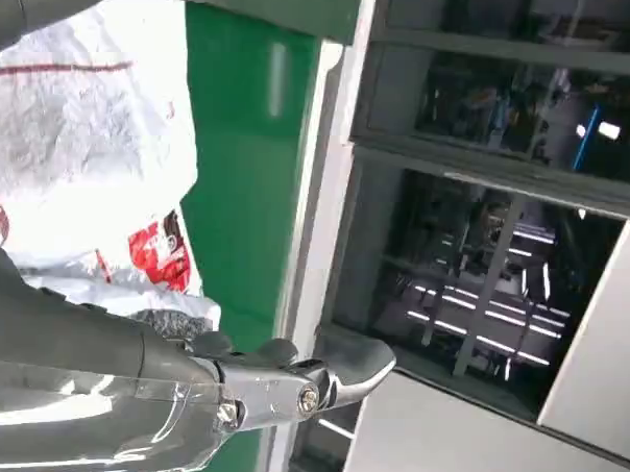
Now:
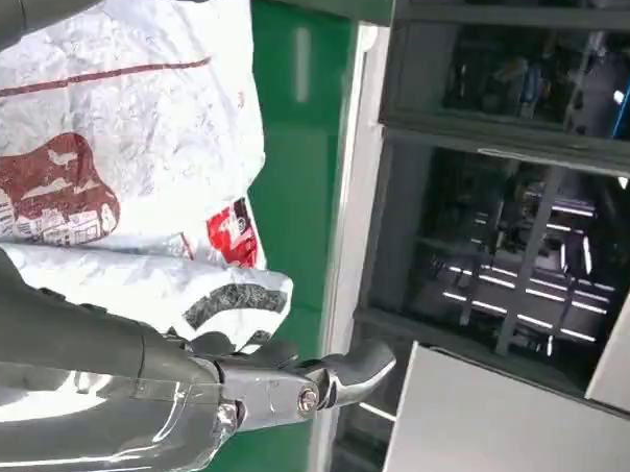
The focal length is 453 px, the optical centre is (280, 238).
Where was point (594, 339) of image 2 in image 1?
[548, 363]
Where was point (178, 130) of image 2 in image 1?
[89, 139]
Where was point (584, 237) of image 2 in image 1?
[544, 263]
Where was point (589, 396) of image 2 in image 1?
[541, 421]
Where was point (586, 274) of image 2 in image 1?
[544, 299]
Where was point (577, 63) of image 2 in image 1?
[543, 96]
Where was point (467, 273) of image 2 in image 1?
[431, 293]
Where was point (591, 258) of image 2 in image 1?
[550, 284]
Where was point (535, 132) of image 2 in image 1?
[501, 160]
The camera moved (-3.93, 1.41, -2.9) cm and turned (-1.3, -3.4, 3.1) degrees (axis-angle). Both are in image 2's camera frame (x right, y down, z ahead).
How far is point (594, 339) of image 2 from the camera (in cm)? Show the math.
Match in image 1: (548, 363)
Lens distortion: small
Without the rotation = (548, 363) rotated by (1.3, 3.4, -3.1) degrees = (590, 341)
Shift in x = 590 - 594 = -4 px, too small to triangulate
Depth by eye: about 241.3 cm
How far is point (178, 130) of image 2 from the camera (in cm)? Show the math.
Match in image 1: (89, 139)
Lens distortion: small
Without the rotation = (89, 139) rotated by (1.3, 3.4, -3.1) degrees = (114, 140)
Shift in x = 114 - 178 = -64 px
Pixels from centre = 114 - 280 = -166 px
Depth = (focal length * move right - pixels from centre * move ahead) / shift = (453 * (-3.93) - (-166) * (-2.9)) / (-64) = (-1780.29 - 481.4) / (-64) = -2261.69 / (-64) = 35.3 cm
